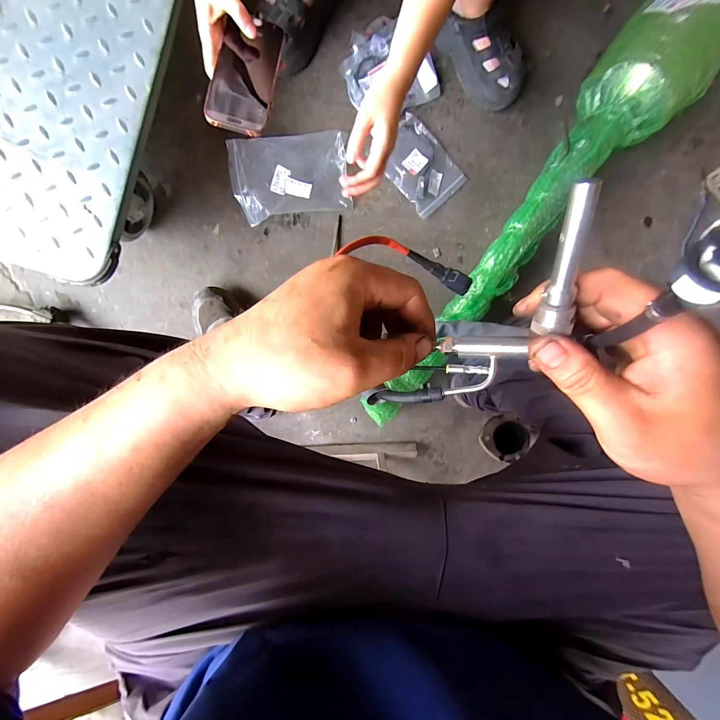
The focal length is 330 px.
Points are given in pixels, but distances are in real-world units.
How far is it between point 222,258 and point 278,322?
0.59 m

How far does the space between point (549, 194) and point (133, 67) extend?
0.72 meters

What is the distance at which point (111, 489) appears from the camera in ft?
0.54

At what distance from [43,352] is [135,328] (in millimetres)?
484

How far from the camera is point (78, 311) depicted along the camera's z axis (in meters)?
0.66

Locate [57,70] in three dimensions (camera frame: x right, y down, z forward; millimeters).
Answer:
(-427, -410, 471)

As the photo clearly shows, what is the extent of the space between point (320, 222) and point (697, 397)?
668 millimetres

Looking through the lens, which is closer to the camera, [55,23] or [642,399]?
[642,399]

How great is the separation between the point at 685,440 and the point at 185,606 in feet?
1.14

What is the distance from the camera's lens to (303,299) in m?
0.18

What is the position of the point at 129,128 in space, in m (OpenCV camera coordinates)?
(-0.337, -0.339, 0.486)

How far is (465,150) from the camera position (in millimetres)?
726

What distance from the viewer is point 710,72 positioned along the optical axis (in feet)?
2.13

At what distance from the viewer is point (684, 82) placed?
2.037ft

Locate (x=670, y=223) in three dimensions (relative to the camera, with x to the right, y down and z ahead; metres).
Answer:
(0.734, -0.323, 0.787)

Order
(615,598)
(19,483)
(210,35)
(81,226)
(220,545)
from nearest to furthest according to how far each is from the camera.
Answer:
1. (19,483)
2. (220,545)
3. (615,598)
4. (210,35)
5. (81,226)

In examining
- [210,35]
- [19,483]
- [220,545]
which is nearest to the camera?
[19,483]

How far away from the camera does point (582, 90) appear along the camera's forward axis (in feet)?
2.25

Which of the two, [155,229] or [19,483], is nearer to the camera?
[19,483]

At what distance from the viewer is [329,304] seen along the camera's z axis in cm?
17.8

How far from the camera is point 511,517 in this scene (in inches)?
10.82

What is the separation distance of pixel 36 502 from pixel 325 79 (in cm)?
83.4

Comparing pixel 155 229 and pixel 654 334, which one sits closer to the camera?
pixel 654 334
